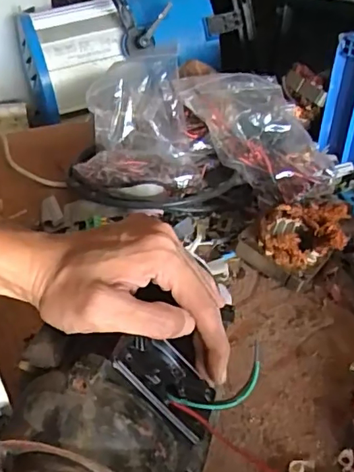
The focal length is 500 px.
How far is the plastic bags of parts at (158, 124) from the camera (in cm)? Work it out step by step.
Edges: (73, 167), (334, 176)
True size ≈ 34.8 cm
Apparent size = sqrt((334 - 73)^2 + (176 - 167)^2) = 261 px
Distance = focal length * true size / apparent size = 500 * 34.8 / 261 = 66.7 cm
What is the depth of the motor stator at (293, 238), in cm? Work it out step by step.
Edges: (335, 198), (260, 273)
True size ≈ 11.1 cm
Apparent size = sqrt((335 - 260)^2 + (273 - 198)^2) = 106 px
Distance = focal length * true size / apparent size = 500 * 11.1 / 106 = 52.4 cm
